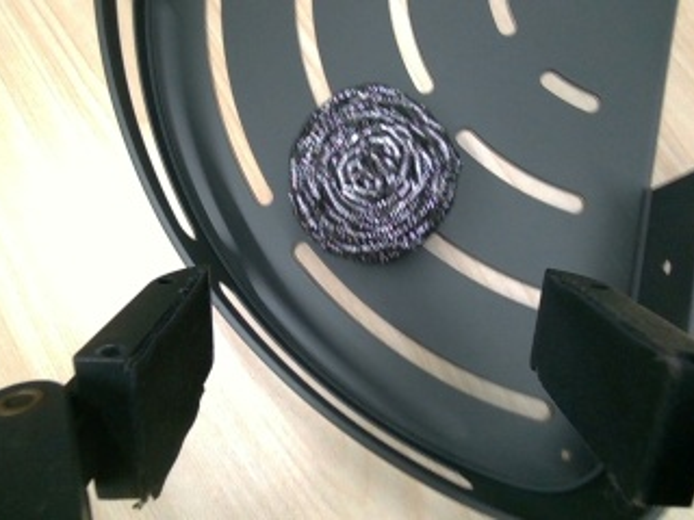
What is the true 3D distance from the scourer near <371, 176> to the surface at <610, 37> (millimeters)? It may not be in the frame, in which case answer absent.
I get 122 mm.
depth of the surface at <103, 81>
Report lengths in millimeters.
Estimated at 207 mm.
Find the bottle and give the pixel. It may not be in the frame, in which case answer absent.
absent
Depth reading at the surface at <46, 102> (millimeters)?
I'd estimate 208 mm.
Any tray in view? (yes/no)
Yes.
